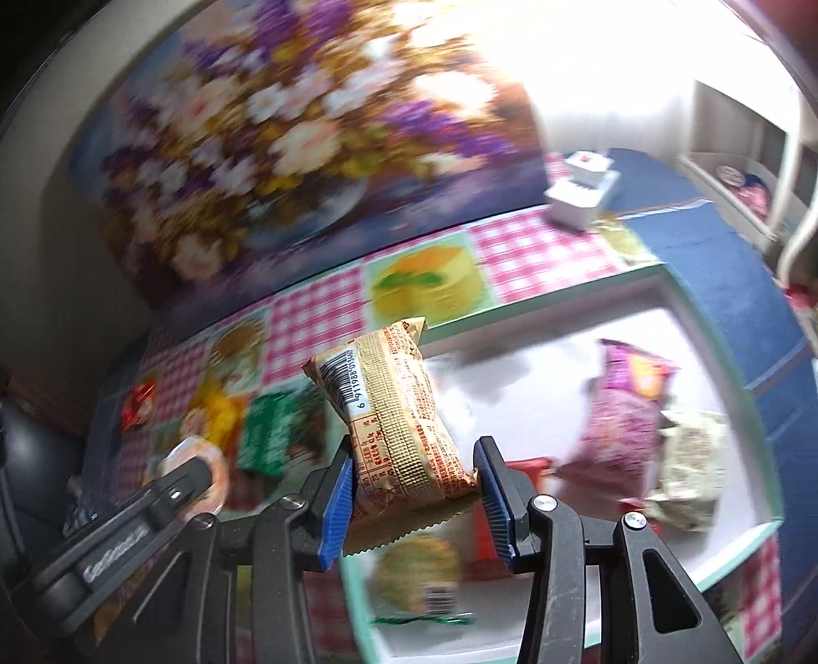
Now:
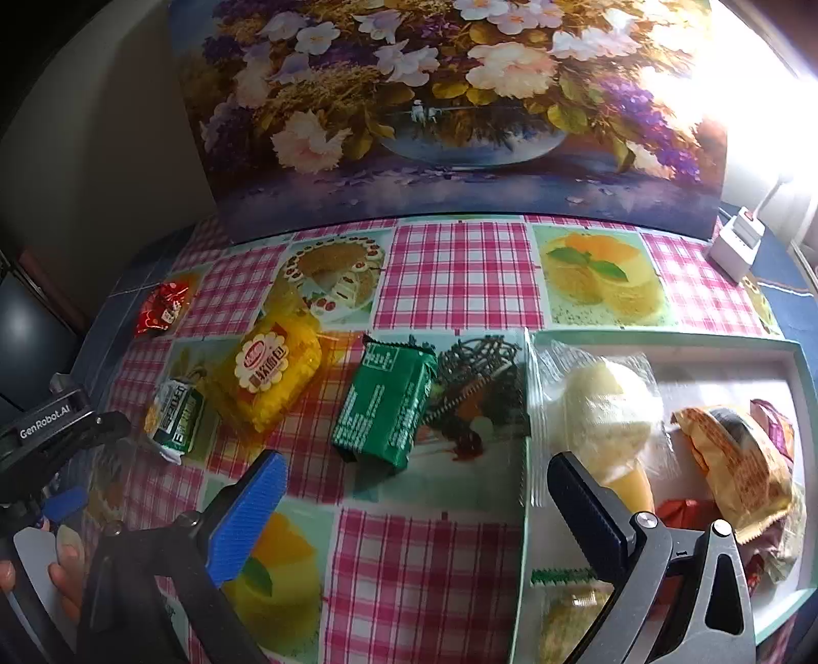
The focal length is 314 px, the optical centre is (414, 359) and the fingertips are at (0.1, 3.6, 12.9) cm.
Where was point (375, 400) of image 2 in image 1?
[257, 435]
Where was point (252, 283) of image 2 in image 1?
[192, 372]
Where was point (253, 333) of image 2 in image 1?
[189, 410]
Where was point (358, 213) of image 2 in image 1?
[247, 299]
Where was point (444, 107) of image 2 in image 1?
[270, 201]
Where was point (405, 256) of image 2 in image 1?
[279, 325]
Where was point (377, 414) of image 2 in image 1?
[258, 443]
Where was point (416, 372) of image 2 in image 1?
[276, 410]
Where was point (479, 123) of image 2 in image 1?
[298, 202]
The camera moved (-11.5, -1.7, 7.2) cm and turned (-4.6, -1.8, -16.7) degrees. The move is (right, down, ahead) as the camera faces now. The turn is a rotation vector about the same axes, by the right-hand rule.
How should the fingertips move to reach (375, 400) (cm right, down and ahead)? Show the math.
In image 1: (257, 435)
Lens distortion: too large to triangulate
Estimated depth ~ 17.3 cm
Right of the camera = (x - centre x) * depth / focal length = (375 - 414) * 17.3 / 314 = -2.1 cm
Down from the camera = (y - centre y) * depth / focal length = (400 - 359) * 17.3 / 314 = 2.3 cm
Offset = (right, down, depth) - fingertips = (-2.1, 2.3, 17.3) - (0.1, 3.6, 12.9) = (-2.2, -1.3, 4.4) cm
Would closing now pinch that exact spot? no
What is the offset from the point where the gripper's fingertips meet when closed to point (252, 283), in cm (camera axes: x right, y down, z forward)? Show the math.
In image 1: (192, 372)
Lens distortion: too large to triangulate
Estimated depth ~ 29.1 cm
Right of the camera ~ -16.9 cm
Down from the camera ~ -8.0 cm
Offset = (right, down, depth) - fingertips = (-16.9, -8.0, 29.1) - (0.1, 3.6, 12.9) = (-17.0, -11.6, 16.2) cm
Would closing now pinch that exact spot? no
